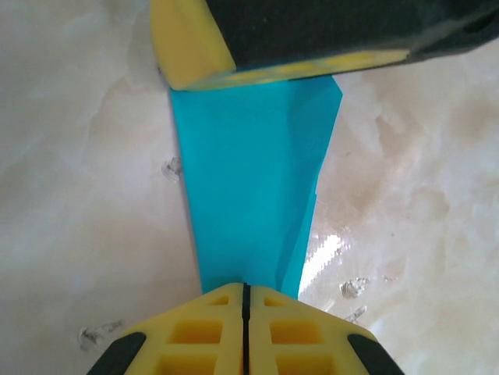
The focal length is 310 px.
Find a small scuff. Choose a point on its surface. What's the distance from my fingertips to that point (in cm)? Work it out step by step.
Where the fingertips would meet: pixel (247, 302), depth ~ 9.4 cm
Small scuff: pixel (90, 337), depth ~ 8.6 cm
Forward = object depth - fingertip depth = 8.6 - 9.4 = -0.8 cm
Right of the fingertips ~ -4.4 cm
Down from the fingertips ~ 0.7 cm
Distance = sqrt(forward**2 + right**2 + down**2) = sqrt((-0.8)**2 + (-4.4)**2 + 0.7**2) = 4.5 cm
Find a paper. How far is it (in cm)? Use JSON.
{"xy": [255, 141], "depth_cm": 9.9}
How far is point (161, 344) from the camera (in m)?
0.060
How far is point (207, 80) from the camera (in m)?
0.070
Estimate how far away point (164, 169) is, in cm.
9.3
